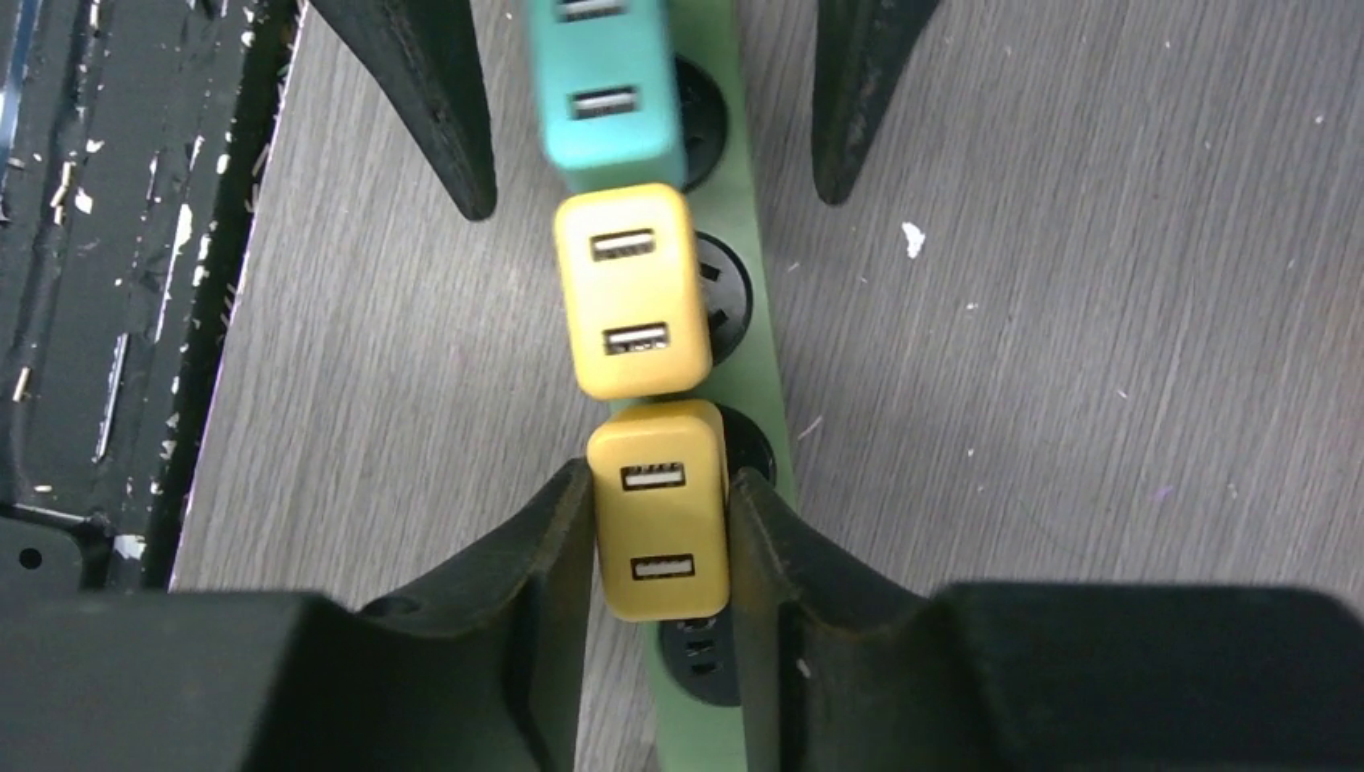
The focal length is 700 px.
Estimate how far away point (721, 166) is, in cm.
17.7
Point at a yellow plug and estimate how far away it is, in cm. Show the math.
Location: (623, 229)
Opposite edges: (618, 188), (647, 395)
Apparent span = √((647 - 618)² + (395 - 188)²) = 209 px
Actual span ≈ 3.9 cm
Depth = focal length × actual span / apparent span = 700 × 3.9 / 209 = 13.1 cm
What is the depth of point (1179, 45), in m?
0.208
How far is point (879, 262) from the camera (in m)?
0.209
